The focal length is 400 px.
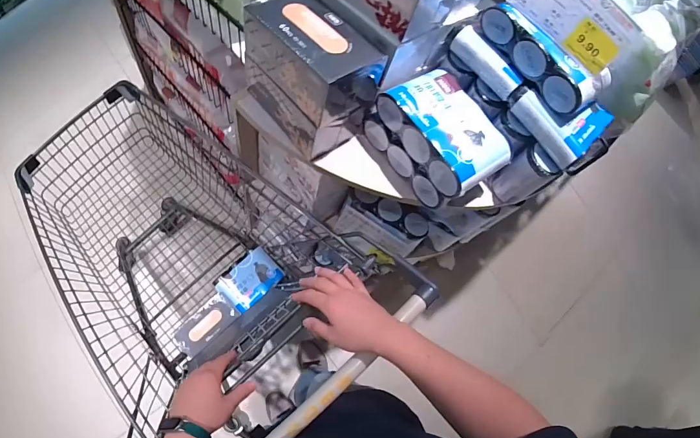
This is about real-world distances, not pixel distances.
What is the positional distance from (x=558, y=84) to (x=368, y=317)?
0.38 meters

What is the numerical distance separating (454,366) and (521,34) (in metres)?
0.41

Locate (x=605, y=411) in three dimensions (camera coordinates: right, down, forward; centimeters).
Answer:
(122.7, 81.9, 141.5)

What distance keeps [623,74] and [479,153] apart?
26.7cm

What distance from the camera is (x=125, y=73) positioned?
1.58m

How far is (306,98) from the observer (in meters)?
0.44

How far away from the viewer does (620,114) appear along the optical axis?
1.630 feet

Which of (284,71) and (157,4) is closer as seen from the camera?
(284,71)

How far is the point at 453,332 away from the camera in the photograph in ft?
5.03

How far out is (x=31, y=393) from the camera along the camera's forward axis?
1.17 meters

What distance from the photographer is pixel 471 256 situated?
5.273ft

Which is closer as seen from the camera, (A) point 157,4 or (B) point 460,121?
(B) point 460,121

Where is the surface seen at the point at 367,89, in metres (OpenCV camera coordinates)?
(0.026, -0.179, 0.530)

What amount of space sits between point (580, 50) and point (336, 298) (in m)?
0.46

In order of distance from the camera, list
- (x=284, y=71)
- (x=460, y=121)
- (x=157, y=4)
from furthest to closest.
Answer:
(x=157, y=4), (x=460, y=121), (x=284, y=71)

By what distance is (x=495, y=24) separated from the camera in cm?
43.7

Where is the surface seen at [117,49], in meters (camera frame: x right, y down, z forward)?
(-1.073, -0.875, 1.562)

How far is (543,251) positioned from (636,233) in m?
0.76

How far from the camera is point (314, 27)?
1.360ft

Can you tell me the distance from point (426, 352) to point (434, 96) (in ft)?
1.04

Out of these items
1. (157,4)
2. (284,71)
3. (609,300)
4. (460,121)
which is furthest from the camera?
(609,300)

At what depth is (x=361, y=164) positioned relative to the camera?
0.56 m
